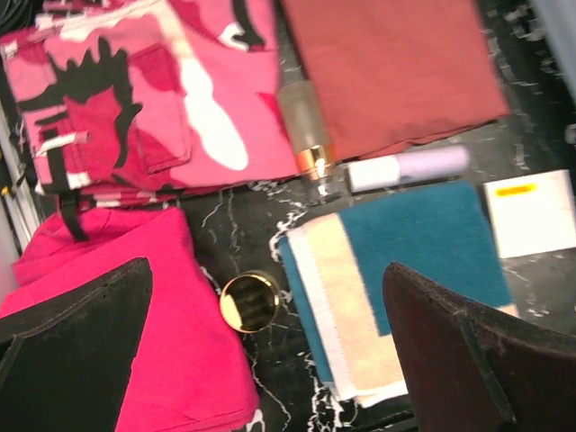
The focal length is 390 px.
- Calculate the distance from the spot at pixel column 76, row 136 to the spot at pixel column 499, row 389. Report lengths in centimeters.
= 41.4
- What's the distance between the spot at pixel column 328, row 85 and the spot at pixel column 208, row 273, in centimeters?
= 23.1
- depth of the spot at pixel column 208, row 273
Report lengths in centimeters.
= 41.7
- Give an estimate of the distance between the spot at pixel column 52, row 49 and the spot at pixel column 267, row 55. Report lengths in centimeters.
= 22.0
